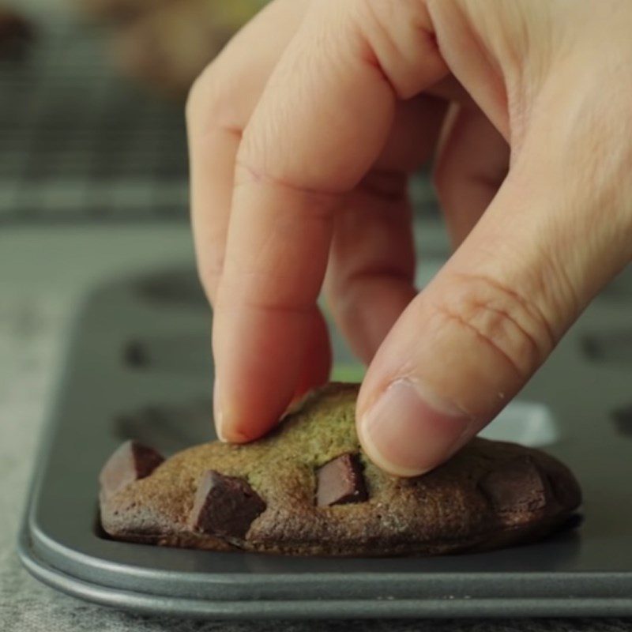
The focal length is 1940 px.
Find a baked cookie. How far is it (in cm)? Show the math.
Position in the image: (333, 494)
Edges: (104, 490), (578, 494)
Size in the image = √((578 − 104)² + (494 − 490)²) = 474 px
True size ≈ 7.8 cm
Depth = focal length × true size / size in the image = 1940 × 7.8 / 474 = 31.9 cm
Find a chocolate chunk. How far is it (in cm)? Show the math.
Position in the image: (224, 505)
Edges: (193, 502), (264, 509)
Size in the image = √((264 − 193)² + (509 − 502)²) = 71 px
True size ≈ 1.1 cm
Depth = focal length × true size / size in the image = 1940 × 1.1 / 71 = 30.1 cm
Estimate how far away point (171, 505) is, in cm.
32.0
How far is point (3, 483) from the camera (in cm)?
40.0
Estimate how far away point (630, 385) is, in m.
0.405
